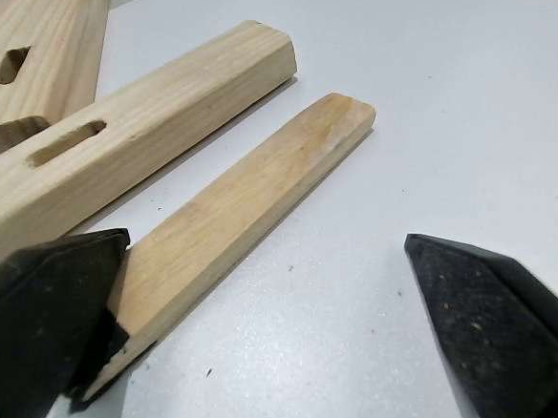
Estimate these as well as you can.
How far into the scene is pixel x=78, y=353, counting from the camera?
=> 6.6 cm.
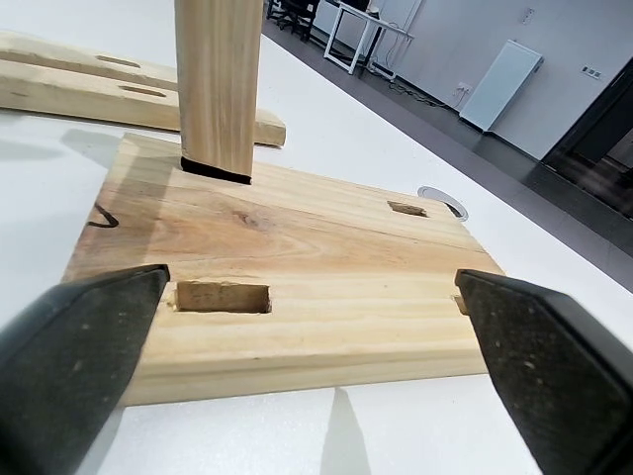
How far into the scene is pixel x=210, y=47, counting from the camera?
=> 13.0 cm.
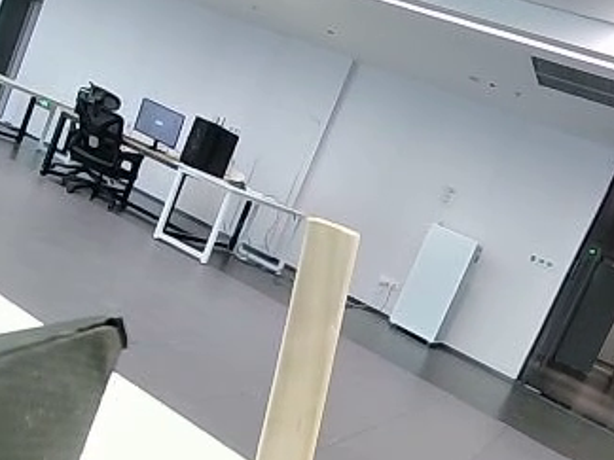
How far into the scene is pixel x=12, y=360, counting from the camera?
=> 7.0 cm.
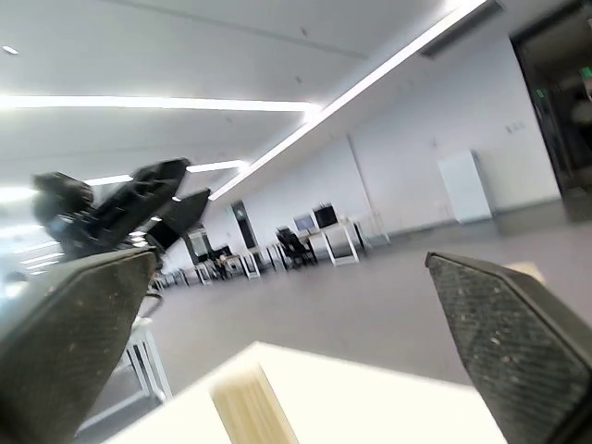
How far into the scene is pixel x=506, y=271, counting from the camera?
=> 7.0 cm.
